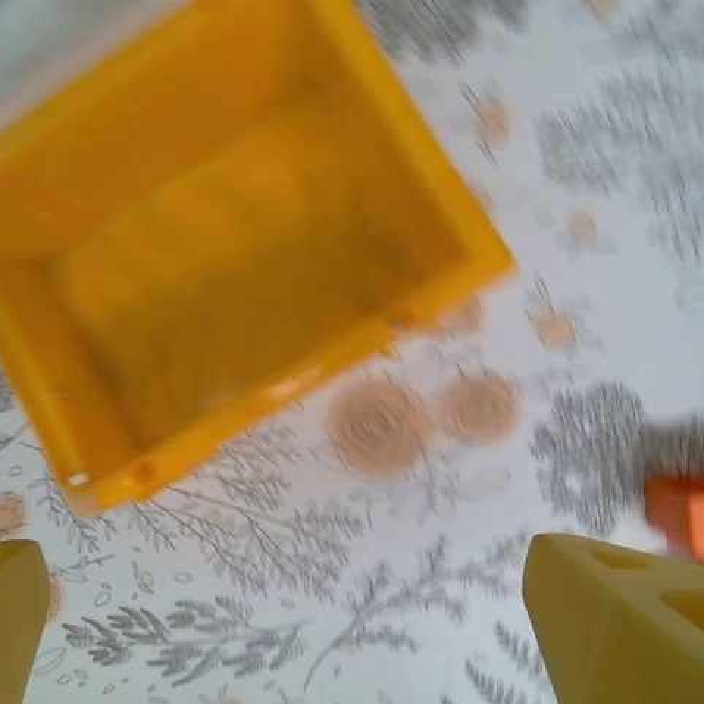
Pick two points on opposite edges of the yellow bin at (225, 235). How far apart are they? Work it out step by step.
True size ≈ 12.0 cm
Opposite edges: (97, 64), (301, 394)
Apparent size = sqrt((301 - 97)^2 + (394 - 64)^2) = 388 px
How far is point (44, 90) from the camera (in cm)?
17.8
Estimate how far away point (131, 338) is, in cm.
25.3
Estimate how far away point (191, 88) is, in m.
0.197
